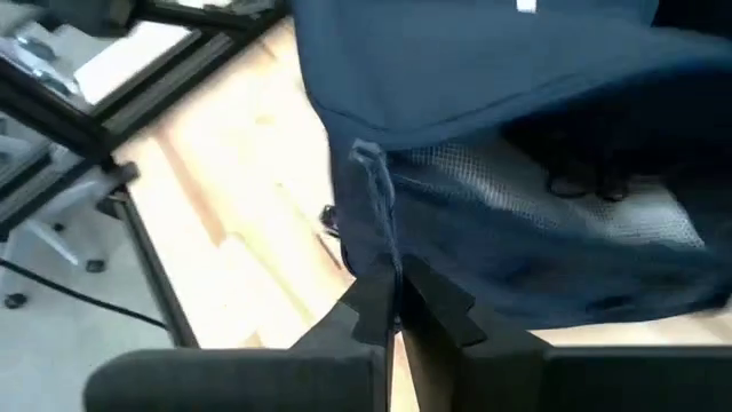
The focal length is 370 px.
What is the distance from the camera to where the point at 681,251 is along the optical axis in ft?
0.741

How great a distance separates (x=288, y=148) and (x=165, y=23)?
0.193 metres

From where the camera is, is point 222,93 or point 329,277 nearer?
point 329,277

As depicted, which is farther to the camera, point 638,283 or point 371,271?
point 638,283

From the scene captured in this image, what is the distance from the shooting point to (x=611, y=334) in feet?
0.809

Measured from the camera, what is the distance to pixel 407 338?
0.303 ft

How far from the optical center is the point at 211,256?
0.351 metres

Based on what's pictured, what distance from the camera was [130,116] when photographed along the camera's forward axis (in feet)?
1.447

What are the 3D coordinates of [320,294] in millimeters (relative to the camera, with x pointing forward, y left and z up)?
(307, 36, -72)

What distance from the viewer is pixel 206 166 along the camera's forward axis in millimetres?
397

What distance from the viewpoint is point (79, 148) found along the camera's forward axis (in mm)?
422

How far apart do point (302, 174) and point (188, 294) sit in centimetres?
15.3

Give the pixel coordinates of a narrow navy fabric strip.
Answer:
[384, 201]

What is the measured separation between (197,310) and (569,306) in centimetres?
29.9

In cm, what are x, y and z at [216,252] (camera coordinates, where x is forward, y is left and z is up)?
(35.1, 14.0, -4.3)

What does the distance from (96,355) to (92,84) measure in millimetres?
1273

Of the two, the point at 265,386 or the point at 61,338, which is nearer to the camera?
the point at 265,386

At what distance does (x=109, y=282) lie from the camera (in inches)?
56.74
